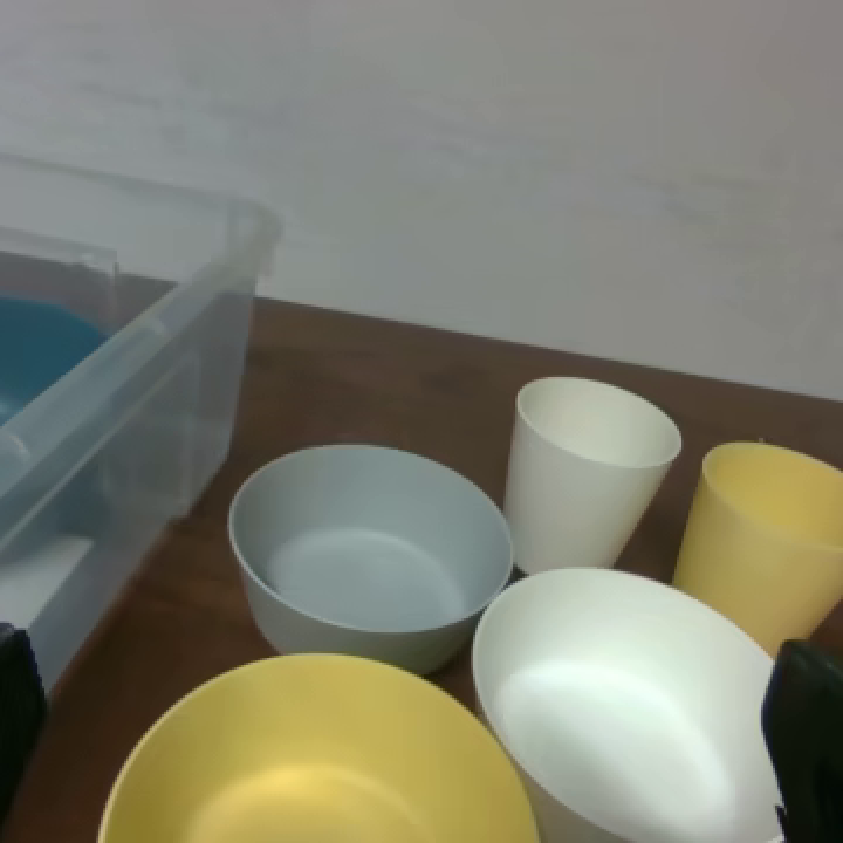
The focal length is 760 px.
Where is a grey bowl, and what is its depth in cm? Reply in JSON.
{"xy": [368, 535], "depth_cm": 38.0}
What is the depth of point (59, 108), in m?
0.564
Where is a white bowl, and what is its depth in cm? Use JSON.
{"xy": [619, 675], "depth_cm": 31.9}
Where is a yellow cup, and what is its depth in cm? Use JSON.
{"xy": [776, 490], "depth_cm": 35.4}
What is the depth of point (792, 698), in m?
0.089
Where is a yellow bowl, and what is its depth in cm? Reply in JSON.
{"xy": [317, 750], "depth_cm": 26.2}
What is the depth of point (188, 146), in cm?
56.8
